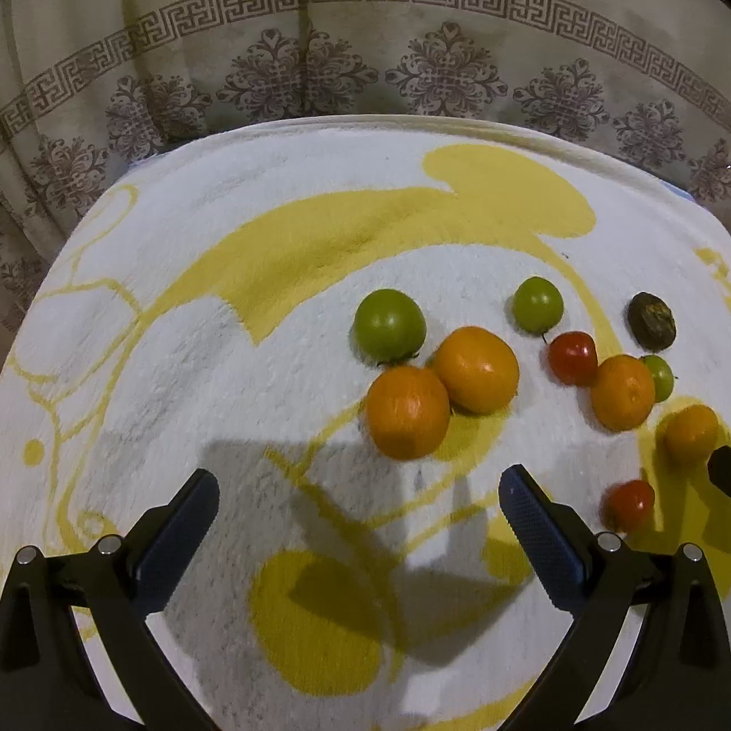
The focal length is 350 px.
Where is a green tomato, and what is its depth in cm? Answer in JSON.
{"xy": [389, 325], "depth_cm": 14.9}
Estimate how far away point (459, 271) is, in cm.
19.3
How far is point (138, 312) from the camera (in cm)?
18.0
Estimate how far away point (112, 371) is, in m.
0.165
